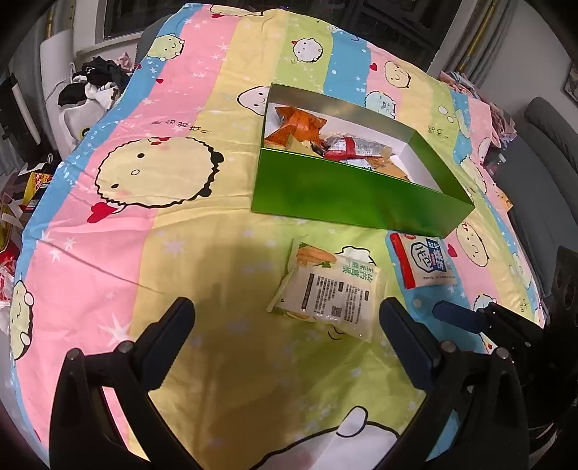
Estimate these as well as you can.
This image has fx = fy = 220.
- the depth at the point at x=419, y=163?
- approximately 31.4 cm
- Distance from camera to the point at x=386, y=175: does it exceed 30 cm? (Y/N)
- N
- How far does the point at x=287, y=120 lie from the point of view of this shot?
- approximately 24.6 cm
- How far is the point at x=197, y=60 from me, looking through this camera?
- approximately 32.6 cm
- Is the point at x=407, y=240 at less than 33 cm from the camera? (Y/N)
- Y
